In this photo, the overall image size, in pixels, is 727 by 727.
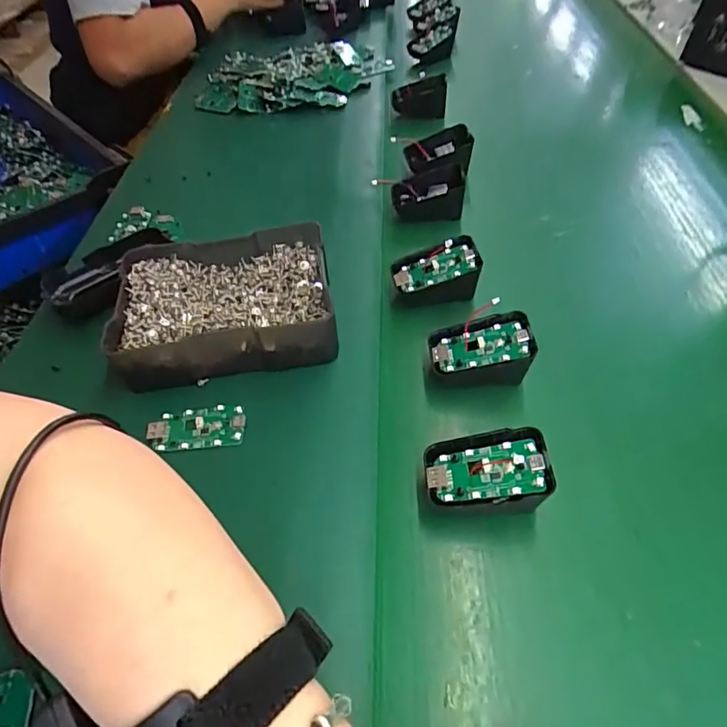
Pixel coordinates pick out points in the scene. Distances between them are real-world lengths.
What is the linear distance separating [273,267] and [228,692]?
310mm

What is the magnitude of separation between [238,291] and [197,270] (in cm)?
3.8

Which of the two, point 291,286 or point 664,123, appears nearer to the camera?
point 291,286

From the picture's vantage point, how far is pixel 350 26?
0.841m

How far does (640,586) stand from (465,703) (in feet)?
1.863

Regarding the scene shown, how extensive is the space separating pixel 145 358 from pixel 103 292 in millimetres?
118

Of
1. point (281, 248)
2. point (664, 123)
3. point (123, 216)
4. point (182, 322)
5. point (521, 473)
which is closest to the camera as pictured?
point (521, 473)

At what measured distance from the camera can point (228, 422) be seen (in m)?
0.344

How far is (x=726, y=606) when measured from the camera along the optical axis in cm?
61.6

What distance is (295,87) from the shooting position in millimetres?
613

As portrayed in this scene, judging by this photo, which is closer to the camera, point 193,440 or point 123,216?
point 193,440

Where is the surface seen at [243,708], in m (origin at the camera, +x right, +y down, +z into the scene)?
(-0.038, 0.109, 0.163)

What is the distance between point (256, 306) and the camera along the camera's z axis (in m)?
0.397

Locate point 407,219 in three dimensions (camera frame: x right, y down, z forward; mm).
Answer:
(42, -139, 490)

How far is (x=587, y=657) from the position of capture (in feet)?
2.324

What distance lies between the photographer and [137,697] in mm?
161

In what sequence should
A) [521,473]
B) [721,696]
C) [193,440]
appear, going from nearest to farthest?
[521,473], [193,440], [721,696]

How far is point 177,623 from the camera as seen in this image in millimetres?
170

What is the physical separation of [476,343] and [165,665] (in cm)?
26.6

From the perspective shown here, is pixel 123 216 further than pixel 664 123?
No

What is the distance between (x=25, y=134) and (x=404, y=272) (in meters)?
0.661

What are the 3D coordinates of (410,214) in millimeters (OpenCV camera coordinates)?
(44, -143, 486)

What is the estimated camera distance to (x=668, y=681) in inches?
25.66
